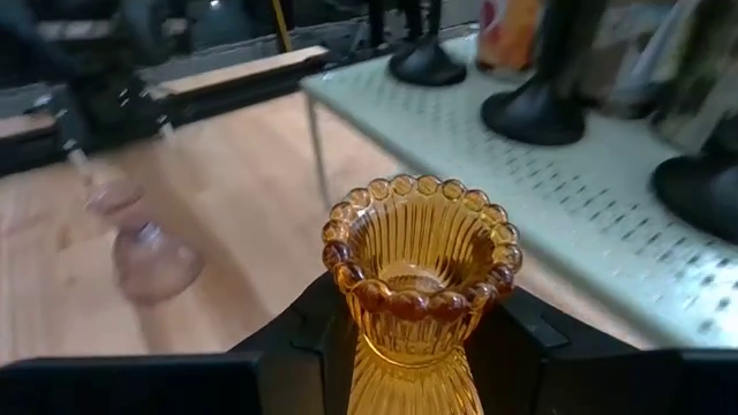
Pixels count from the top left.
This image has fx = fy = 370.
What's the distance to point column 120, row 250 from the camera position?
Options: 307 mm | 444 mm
307 mm
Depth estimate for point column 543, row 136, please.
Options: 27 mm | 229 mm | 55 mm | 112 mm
229 mm
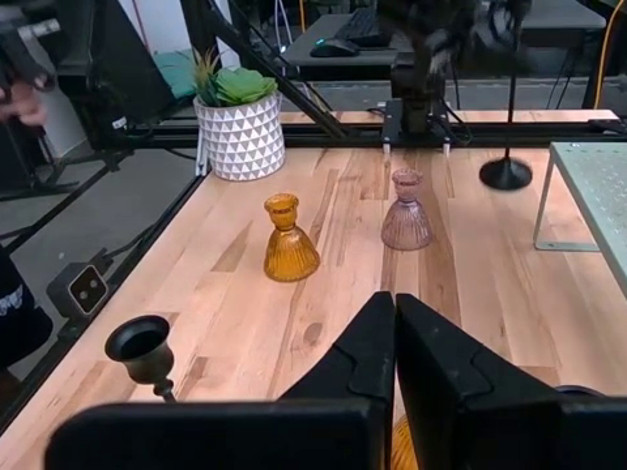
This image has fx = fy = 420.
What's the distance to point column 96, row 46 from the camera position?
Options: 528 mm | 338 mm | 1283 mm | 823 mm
823 mm
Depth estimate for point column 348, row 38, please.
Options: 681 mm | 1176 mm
1176 mm
